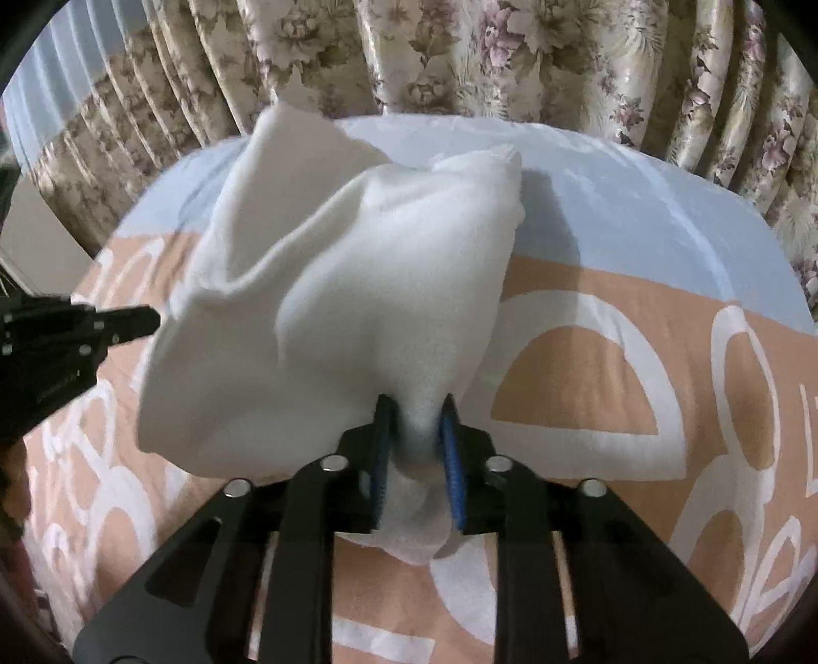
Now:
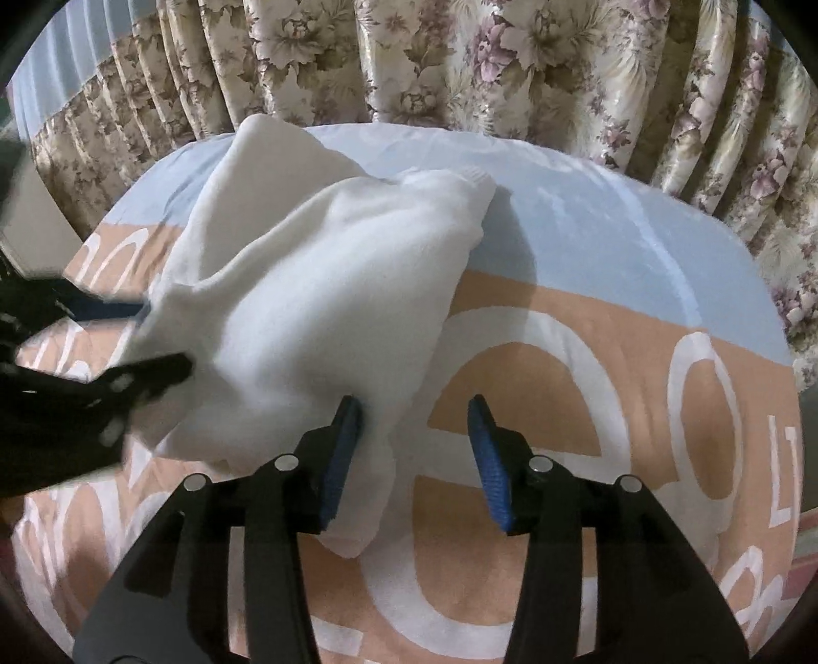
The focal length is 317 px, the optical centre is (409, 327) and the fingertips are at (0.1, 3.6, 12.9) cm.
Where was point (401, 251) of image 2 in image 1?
[446, 233]
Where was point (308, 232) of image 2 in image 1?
[343, 223]
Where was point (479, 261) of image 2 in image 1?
[522, 246]
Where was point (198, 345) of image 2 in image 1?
[232, 350]
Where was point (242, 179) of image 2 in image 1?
[266, 172]
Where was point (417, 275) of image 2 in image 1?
[467, 255]
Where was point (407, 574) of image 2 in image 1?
[480, 575]
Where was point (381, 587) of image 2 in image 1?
[453, 591]
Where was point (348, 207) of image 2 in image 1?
[383, 194]
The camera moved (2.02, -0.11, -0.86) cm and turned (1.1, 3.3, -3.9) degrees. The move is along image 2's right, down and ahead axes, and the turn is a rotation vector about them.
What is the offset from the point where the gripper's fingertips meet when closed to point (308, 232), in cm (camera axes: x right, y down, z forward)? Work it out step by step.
Same point in image 1: (343, 223)
Lens distortion: too large to triangulate
Depth ≈ 17.8 cm
Right of the camera ≈ -6.1 cm
Down from the camera ≈ -5.7 cm
Offset = (right, down, depth) - fingertips = (-6.1, -5.7, 17.8) - (0.1, 3.6, 12.9) = (-6.2, -9.3, 4.9) cm
Between the fingers? no
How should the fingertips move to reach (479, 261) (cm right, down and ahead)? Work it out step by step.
Same point in image 1: (522, 246)
Lens distortion: too large to triangulate
Depth ≈ 22.8 cm
Right of the camera ≈ 5.2 cm
Down from the camera ≈ -4.9 cm
Offset = (right, down, depth) - fingertips = (5.2, -4.9, 22.8) - (0.1, 3.6, 12.9) = (5.1, -8.5, 9.9) cm
Between the fingers? no
